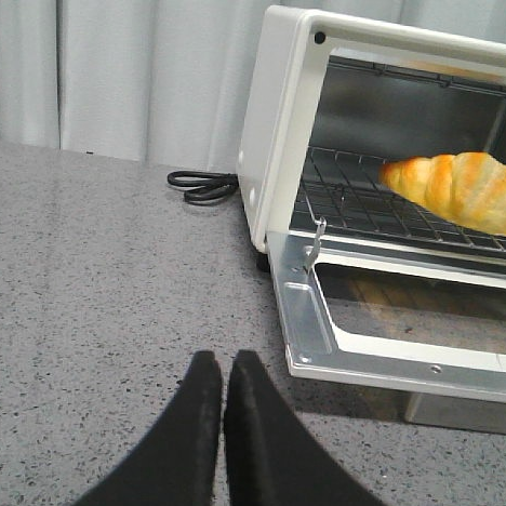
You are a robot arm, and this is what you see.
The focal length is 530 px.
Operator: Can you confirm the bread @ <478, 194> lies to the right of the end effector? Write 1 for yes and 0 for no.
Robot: 1
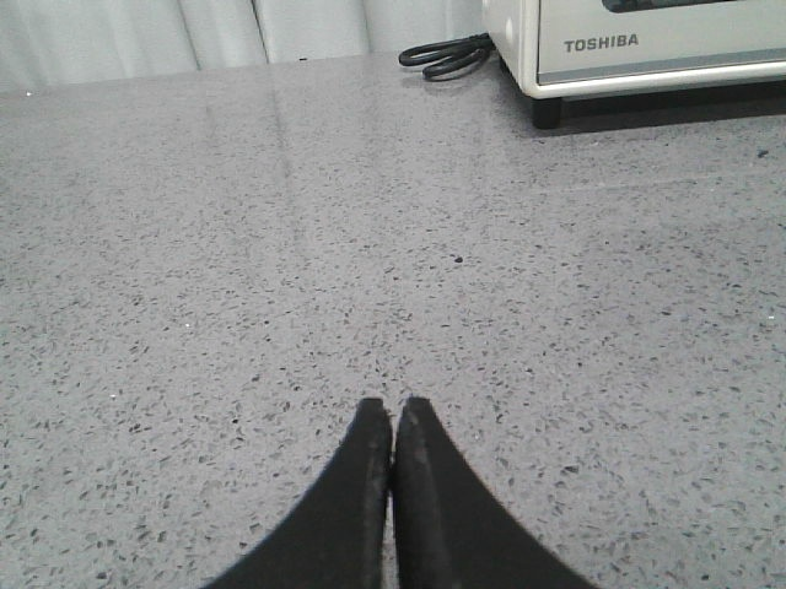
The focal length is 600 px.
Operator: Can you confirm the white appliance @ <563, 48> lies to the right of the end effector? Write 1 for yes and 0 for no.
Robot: 1
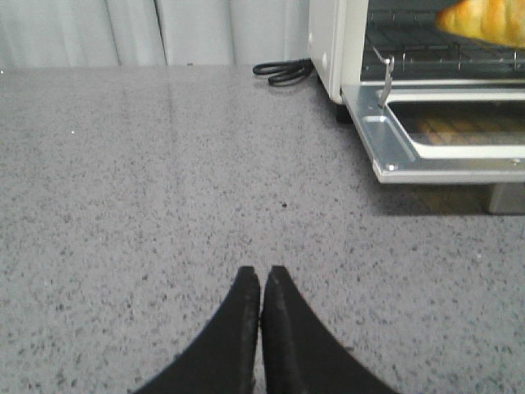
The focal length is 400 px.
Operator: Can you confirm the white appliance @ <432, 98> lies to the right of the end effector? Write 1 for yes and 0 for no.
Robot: 1
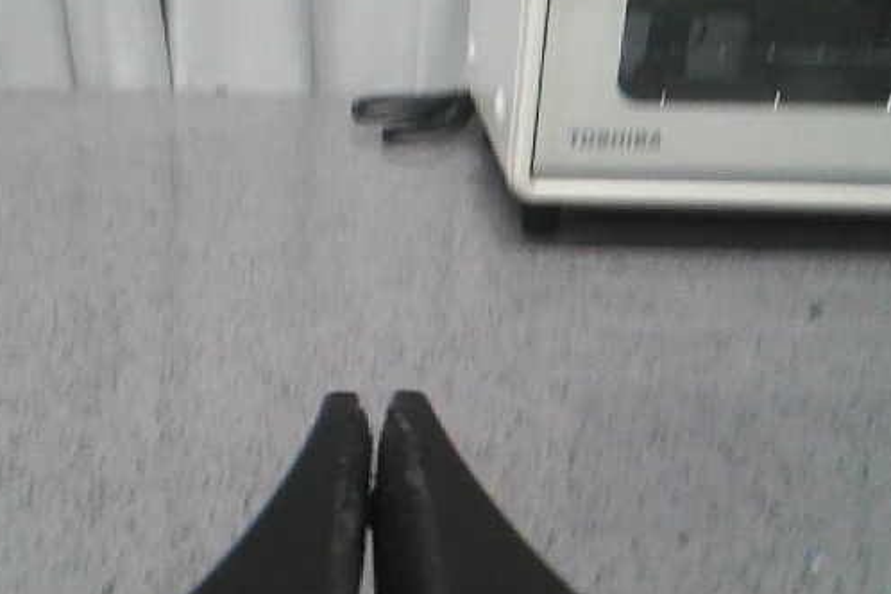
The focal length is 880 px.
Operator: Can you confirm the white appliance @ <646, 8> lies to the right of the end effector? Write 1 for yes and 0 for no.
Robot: 1
